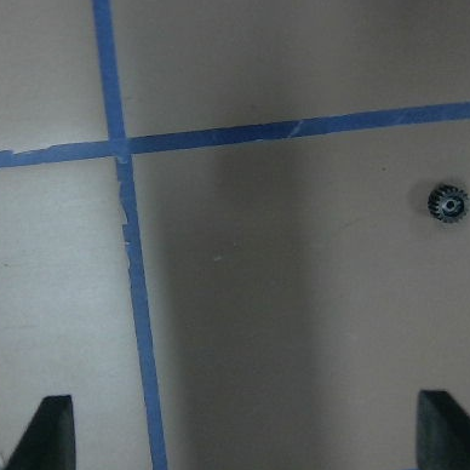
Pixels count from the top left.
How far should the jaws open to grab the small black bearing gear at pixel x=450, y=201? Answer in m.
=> about 0.024 m
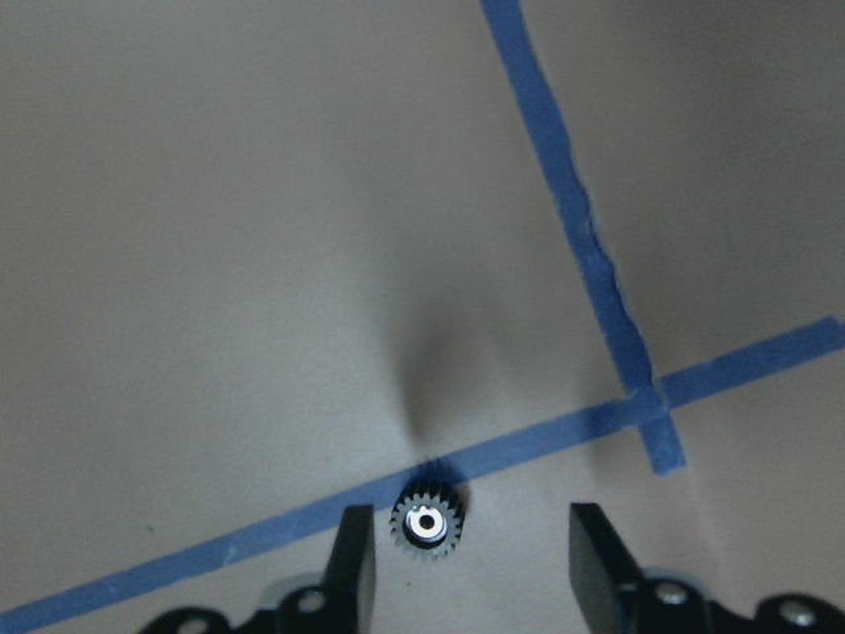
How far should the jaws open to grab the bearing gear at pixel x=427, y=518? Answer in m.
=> about 0.021 m
